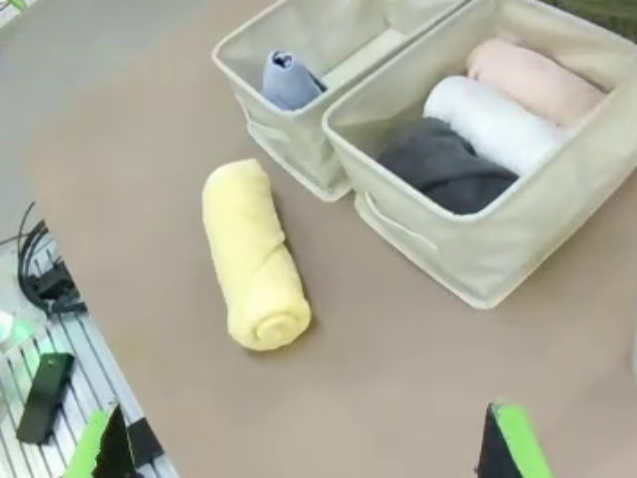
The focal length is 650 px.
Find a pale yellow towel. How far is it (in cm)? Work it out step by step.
Position in the image: (269, 312)
Opposite edges: (215, 268), (285, 245)
Size in the image = √((285 − 215)² + (268 − 245)²) = 74 px
Actual size ≈ 7.8 cm
Distance = focal length × actual size ÷ size in the image = 650 × 7.8 ÷ 74 = 68.5 cm
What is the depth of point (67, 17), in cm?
353.5
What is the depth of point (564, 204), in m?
0.583
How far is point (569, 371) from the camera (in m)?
0.551
